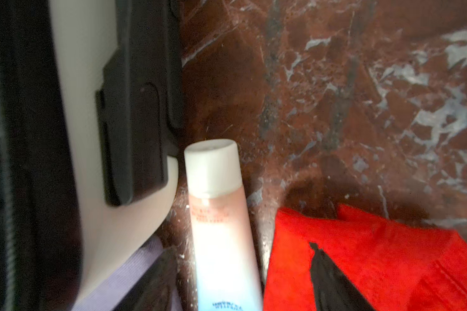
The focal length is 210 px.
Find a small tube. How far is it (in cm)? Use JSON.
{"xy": [230, 295], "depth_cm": 15.0}
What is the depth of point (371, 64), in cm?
12.4
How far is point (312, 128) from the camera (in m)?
0.135
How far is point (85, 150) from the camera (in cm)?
7.4
